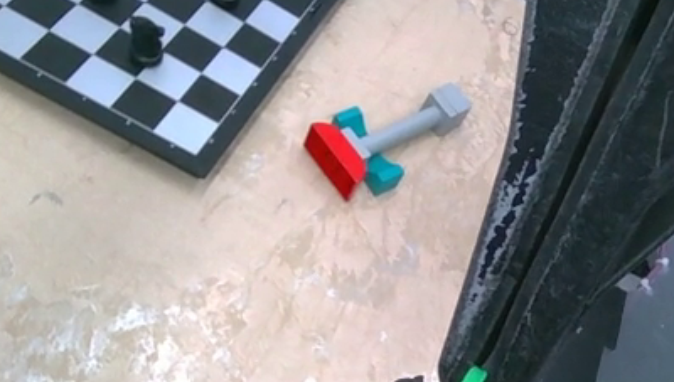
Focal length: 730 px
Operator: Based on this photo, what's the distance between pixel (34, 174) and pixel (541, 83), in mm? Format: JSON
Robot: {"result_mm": 545}
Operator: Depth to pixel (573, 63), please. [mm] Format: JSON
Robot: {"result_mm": 90}
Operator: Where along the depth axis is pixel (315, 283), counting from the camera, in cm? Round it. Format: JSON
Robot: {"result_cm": 59}
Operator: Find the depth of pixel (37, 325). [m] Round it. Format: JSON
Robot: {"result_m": 0.52}
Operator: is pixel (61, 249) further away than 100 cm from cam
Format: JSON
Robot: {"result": false}
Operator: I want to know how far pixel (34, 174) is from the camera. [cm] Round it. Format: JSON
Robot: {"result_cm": 58}
